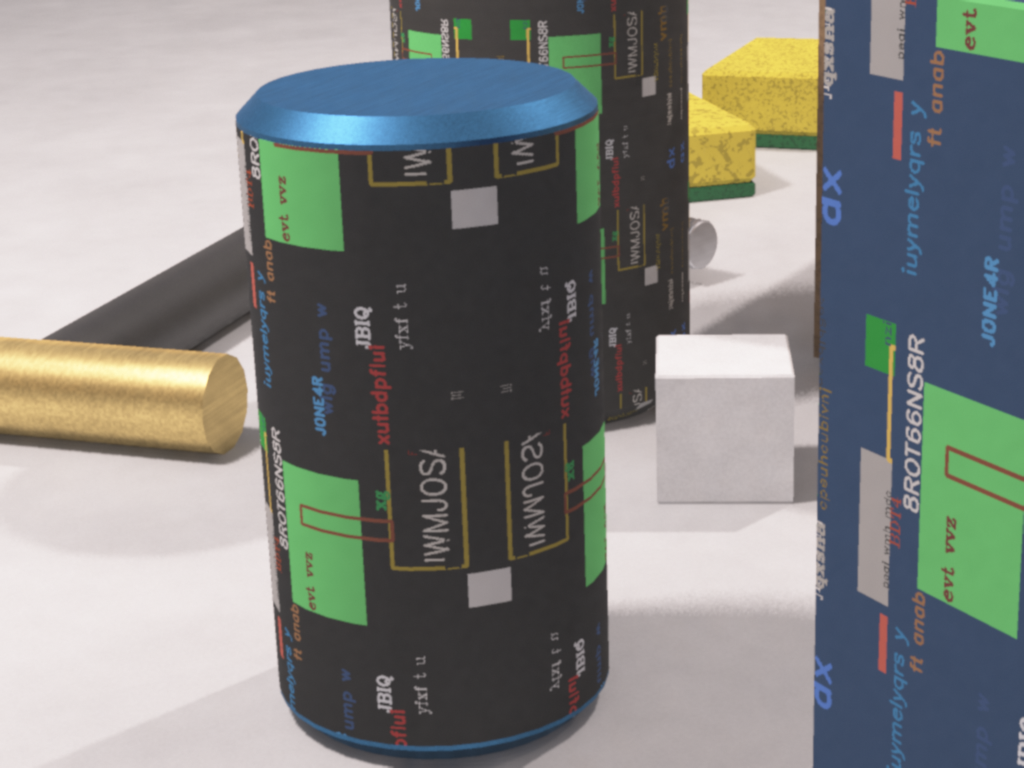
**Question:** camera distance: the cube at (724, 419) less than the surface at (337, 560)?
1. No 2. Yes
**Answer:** 1.

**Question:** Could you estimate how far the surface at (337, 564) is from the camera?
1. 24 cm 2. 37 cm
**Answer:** 2.

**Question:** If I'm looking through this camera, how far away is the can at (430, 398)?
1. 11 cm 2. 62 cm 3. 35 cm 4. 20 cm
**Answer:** 3.

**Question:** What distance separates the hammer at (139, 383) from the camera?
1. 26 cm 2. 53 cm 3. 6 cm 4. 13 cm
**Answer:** 2.

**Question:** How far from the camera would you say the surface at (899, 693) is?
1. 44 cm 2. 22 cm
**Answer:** 2.

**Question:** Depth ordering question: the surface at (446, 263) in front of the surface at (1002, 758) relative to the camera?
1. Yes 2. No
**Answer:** 2.

